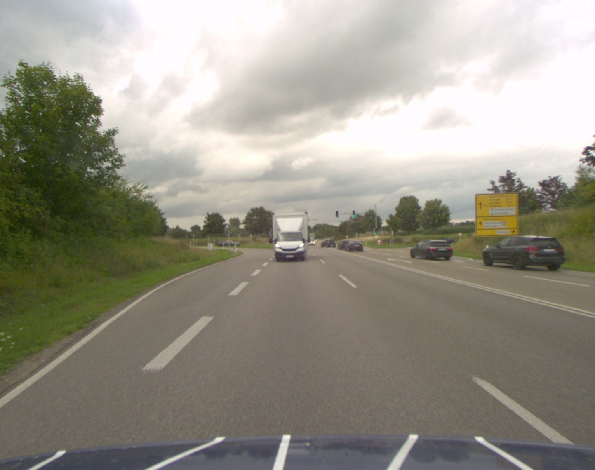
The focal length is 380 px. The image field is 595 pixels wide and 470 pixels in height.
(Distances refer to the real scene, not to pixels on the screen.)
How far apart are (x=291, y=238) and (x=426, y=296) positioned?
722 inches

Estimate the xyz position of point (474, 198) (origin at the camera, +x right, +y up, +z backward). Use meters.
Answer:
(16.14, 3.22, -34.87)

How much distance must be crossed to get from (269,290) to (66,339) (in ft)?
21.1

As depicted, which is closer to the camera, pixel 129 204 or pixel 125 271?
pixel 125 271

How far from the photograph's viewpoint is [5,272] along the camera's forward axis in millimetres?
12169

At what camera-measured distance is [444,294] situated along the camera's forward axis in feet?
36.1

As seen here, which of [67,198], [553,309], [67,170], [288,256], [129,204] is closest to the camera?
[553,309]

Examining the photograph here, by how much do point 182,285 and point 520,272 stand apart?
50.3ft

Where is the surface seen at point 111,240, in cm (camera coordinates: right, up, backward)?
(-1208, -36, -2395)

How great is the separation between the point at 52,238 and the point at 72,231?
596cm

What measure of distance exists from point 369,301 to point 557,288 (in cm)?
697

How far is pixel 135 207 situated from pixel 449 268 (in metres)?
25.8

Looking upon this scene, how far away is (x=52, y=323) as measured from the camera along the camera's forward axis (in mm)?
8033

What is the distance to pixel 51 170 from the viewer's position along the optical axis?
734 inches

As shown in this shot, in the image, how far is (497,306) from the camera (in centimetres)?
911

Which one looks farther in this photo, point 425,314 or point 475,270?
point 475,270

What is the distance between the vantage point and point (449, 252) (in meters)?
25.8

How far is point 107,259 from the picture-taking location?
2005 cm

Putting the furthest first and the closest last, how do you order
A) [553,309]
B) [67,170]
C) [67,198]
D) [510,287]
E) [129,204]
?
1. [129,204]
2. [67,198]
3. [67,170]
4. [510,287]
5. [553,309]

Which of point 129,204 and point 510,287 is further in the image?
point 129,204

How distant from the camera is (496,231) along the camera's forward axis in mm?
34607

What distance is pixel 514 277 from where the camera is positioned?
1585cm

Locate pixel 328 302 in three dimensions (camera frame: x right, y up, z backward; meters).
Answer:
(0.79, -1.77, -9.72)
